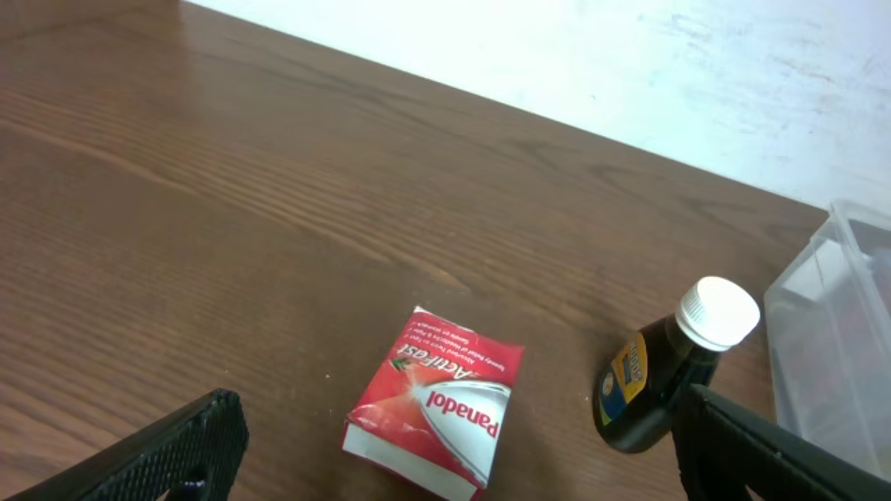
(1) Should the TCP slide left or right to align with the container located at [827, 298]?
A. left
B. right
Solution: B
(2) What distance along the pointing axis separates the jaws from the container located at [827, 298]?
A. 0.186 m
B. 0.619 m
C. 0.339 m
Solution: A
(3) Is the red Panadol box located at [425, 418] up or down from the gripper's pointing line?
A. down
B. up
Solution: A
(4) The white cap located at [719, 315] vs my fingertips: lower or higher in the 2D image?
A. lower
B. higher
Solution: B
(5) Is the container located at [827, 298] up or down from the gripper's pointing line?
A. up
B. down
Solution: B
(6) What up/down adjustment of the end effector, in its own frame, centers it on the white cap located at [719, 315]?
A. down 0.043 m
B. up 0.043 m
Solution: A
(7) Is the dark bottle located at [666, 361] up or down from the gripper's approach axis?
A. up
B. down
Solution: B
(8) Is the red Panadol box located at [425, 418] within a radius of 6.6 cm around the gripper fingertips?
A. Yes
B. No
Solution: B
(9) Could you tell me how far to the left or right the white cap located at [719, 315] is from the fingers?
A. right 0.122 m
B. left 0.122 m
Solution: A
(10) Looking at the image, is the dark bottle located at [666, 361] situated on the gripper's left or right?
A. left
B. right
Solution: B
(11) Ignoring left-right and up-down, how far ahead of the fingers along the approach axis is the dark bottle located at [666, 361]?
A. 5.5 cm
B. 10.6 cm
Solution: B
